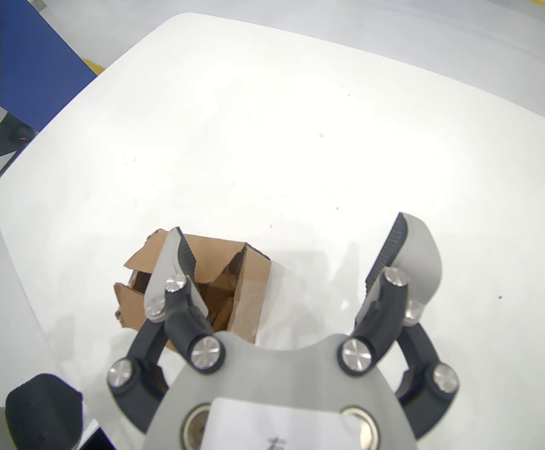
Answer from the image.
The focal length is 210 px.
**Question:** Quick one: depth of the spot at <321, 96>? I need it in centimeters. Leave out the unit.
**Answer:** 29

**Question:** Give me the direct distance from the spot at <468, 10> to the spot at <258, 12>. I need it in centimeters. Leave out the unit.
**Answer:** 161

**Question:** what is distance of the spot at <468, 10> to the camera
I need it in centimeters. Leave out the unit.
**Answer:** 133

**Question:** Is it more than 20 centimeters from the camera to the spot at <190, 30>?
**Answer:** Yes

